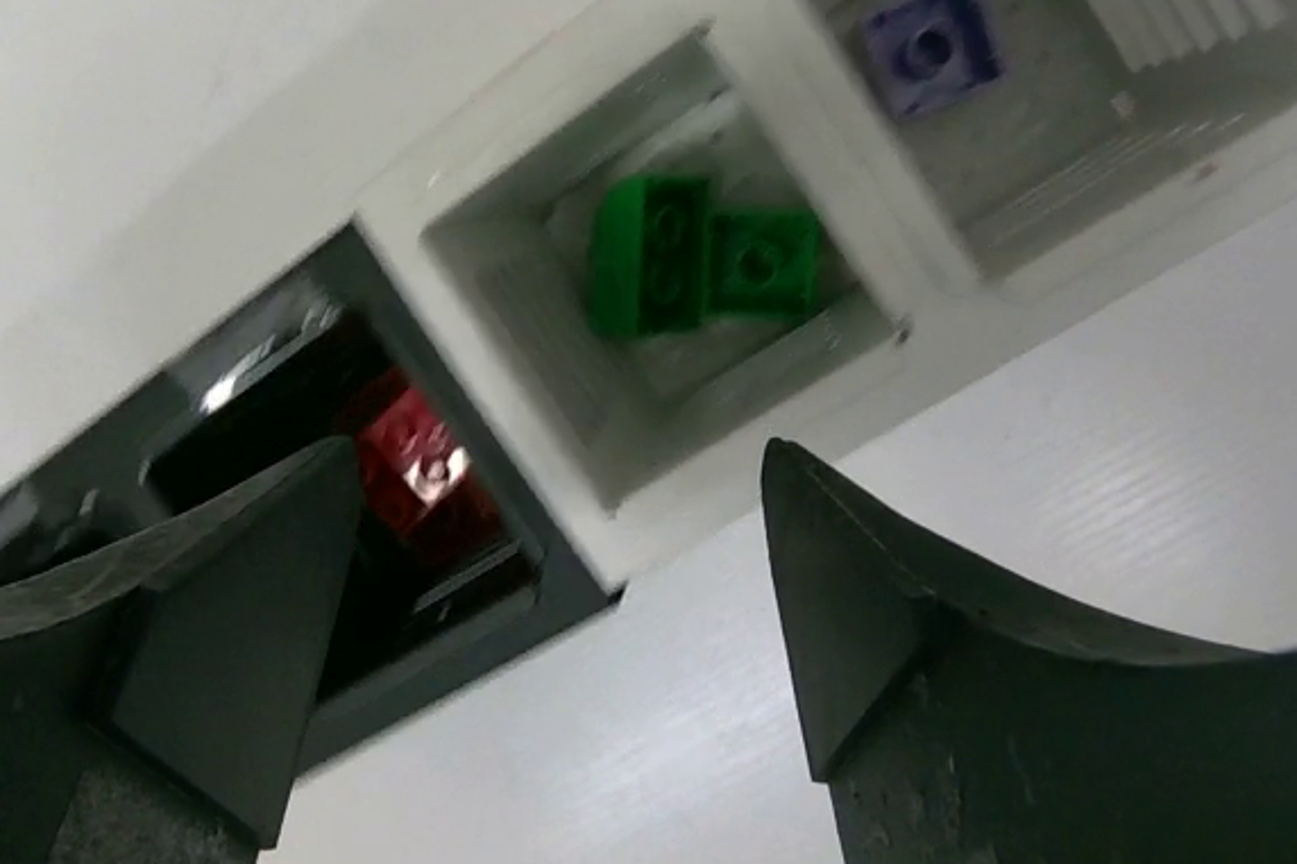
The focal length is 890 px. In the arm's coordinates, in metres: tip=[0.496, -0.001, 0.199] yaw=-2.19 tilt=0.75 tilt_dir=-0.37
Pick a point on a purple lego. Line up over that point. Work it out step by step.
Purple lego: at (930, 46)
Going straight down, the gripper lands at: (679, 341)
Offset right in the picture ≈ 0.072 m
Offset up in the picture ≈ 0.088 m
Picture right, in the arm's axes = (cos(yaw), sin(yaw)) = (cos(-2.19), sin(-2.19)) = (-0.580, -0.814)
Picture up, in the arm's axes = (-sin(yaw), cos(yaw)) = (0.814, -0.580)
Move = offset right × picture right + offset up × picture up = 0.072 × (-0.580, -0.814) + 0.088 × (0.814, -0.580) = (0.030, -0.110) m
Goal = tip + move = (0.496, -0.001) + (0.030, -0.110) = (0.526, -0.111) m
Distance to move = √(0.030² + (-0.110)²) = 0.114 m
Already lined up (within 0.02 m)? 0.114 ≥ 0.02, so no
